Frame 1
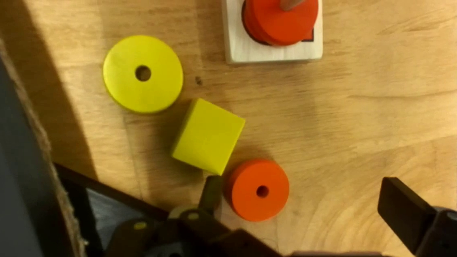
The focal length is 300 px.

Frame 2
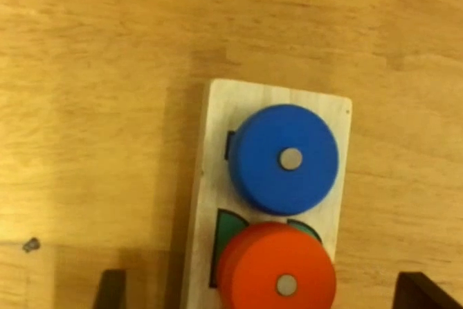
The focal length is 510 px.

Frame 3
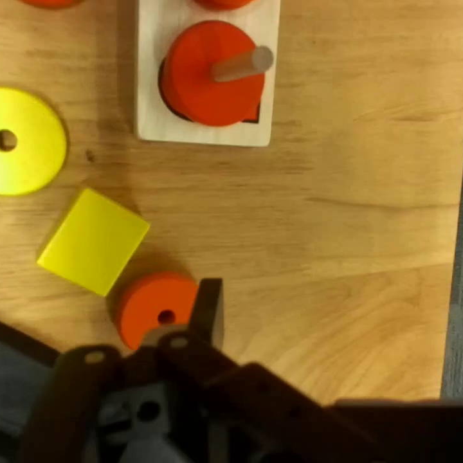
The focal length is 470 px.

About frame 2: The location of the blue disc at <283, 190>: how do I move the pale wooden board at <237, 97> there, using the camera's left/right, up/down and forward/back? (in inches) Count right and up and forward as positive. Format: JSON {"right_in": 0.5, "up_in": -1.2, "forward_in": -0.4}
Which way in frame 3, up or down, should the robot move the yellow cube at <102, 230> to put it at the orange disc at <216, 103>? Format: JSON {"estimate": "up"}
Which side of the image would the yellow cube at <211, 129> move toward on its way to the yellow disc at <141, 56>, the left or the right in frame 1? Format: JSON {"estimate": "left"}
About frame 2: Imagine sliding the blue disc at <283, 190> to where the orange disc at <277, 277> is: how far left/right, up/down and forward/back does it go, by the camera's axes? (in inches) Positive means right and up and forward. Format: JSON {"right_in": -0.1, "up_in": -1.0, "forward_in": -0.1}
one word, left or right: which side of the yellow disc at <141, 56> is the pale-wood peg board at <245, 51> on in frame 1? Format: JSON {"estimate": "right"}
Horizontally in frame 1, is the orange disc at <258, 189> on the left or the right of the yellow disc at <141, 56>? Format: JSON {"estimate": "right"}
